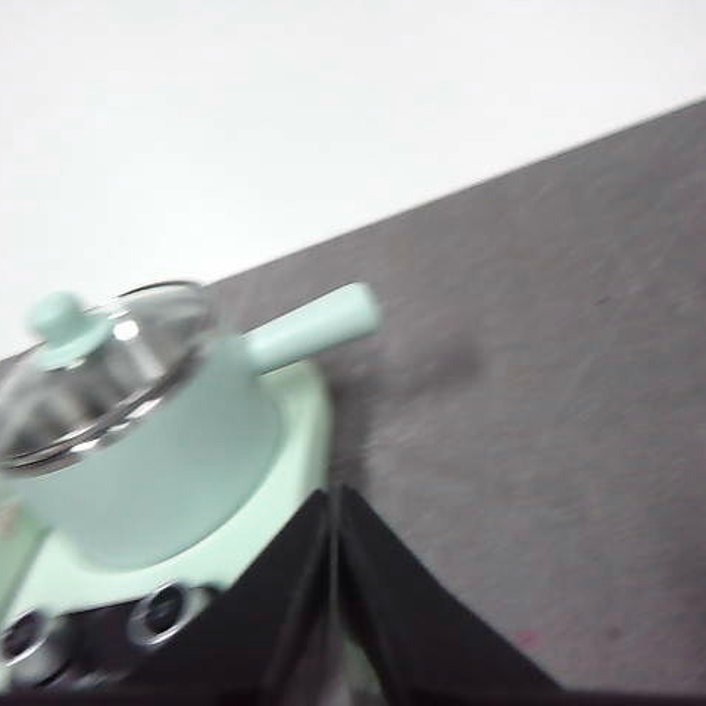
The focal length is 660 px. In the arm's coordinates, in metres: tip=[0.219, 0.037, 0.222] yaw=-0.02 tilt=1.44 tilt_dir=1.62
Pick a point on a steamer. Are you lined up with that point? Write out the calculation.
Steamer: at (165, 462)
Going straight down, the gripper lands: below the picture
Offset right in the picture ≈ -0.133 m
Offset up in the picture ≈ 0.171 m
Picture right, in the arm's axes = (cos(yaw), sin(yaw)) = (cos(-0.02), sin(-0.02)) = (1.000, -0.020)
Picture up, in the arm's axes = (-sin(yaw), cos(yaw)) = (0.020, 1.000)
Move = offset right × picture right + offset up × picture up = -0.133 × (1.000, -0.020) + 0.171 × (0.020, 1.000) = (-0.130, 0.174) m
Target = tip + move = (0.219, 0.037) + (-0.130, 0.174) = (0.089, 0.211) m
Length of the move = √((-0.130)² + 0.174²) = 0.217 m
Lined up (within 0.02 m)? 0.217 ≥ 0.02, so no
